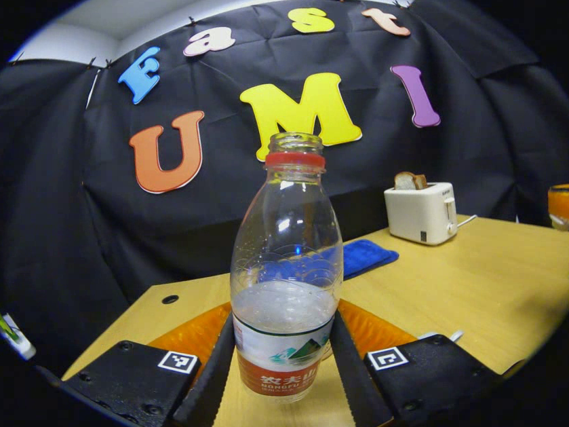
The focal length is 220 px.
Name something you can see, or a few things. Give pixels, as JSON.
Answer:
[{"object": "red neck ring", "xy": [295, 161]}]

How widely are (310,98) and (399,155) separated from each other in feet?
1.166

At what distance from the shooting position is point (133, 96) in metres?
0.591

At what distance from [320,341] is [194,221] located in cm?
59.1

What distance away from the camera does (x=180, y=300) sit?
0.479 meters

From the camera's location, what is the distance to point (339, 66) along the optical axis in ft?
1.905

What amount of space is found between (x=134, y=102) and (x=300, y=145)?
904 millimetres

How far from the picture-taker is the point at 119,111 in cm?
58.4

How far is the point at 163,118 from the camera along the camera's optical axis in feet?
1.960

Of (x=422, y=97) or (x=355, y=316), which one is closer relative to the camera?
(x=355, y=316)

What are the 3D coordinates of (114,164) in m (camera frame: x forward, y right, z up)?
(0.582, -0.609, 0.199)

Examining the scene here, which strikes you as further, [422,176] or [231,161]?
[231,161]

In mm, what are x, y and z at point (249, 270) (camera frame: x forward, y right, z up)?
(94, -16, -29)

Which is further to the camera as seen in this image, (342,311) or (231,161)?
(231,161)

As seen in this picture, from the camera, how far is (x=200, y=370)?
0.200 ft

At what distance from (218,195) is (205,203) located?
4.7 cm

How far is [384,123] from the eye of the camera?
59.7 centimetres

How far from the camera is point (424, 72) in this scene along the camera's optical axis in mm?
538
